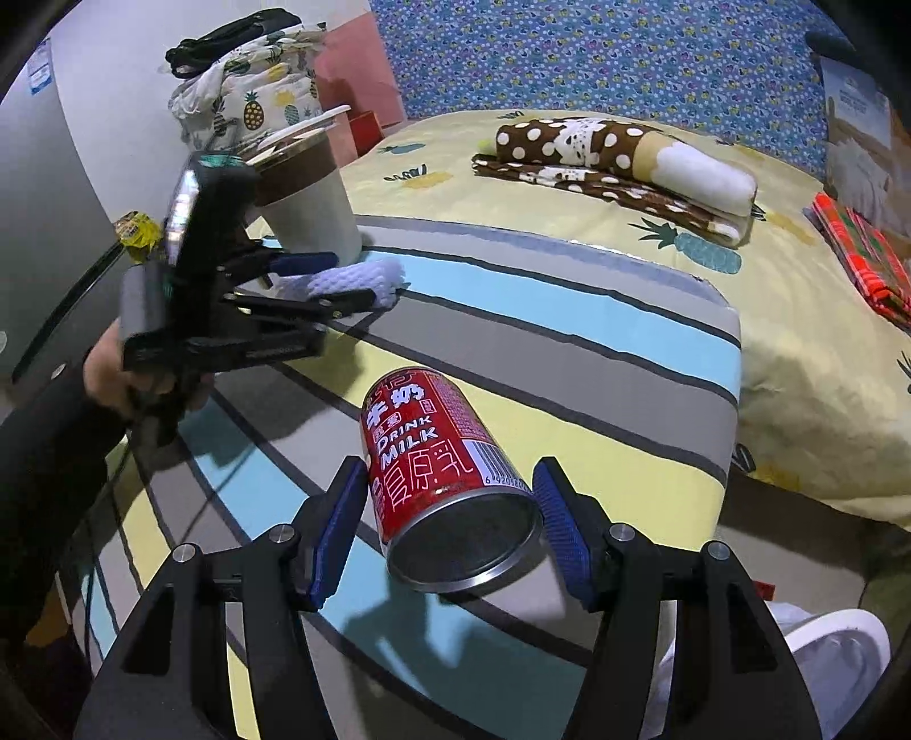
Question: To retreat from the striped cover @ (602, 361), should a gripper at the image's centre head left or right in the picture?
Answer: Left.

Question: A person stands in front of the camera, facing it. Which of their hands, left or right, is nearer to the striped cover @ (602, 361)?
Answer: Left.

